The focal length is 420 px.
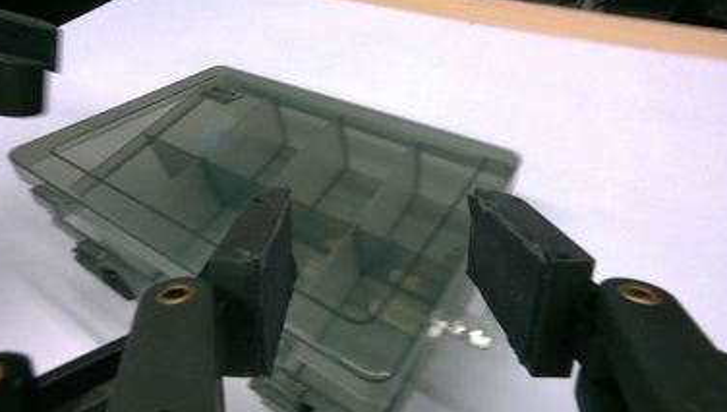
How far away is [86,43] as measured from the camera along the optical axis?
0.408m

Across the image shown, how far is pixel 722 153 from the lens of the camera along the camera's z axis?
249 millimetres

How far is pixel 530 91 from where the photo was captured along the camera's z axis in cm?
30.1

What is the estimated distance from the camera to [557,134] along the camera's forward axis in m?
0.271

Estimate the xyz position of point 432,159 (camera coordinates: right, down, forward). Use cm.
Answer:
(3.6, -2.5, 22.5)

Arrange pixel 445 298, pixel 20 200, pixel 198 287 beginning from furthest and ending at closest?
pixel 20 200
pixel 445 298
pixel 198 287

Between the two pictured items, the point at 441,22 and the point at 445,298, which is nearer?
the point at 445,298

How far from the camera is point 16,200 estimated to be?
0.269 meters

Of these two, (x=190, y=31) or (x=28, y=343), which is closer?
(x=28, y=343)

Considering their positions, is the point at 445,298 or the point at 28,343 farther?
the point at 28,343

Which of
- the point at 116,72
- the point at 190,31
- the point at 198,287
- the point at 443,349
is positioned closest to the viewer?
the point at 198,287

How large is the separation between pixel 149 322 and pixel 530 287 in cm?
6.4

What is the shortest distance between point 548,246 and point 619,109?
255 mm

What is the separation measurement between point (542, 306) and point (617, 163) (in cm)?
21.6

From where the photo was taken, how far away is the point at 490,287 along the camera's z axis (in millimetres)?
95

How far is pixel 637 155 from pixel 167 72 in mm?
364

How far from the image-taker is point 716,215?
223mm

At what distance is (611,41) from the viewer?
373mm

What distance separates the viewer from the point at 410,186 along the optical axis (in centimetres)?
23.0

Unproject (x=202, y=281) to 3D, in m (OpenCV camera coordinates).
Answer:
(-0.028, 0.013, 0.072)

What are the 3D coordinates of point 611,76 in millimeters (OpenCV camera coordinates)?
(178, -93, 304)

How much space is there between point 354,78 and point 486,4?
203 mm

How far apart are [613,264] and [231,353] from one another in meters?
0.199
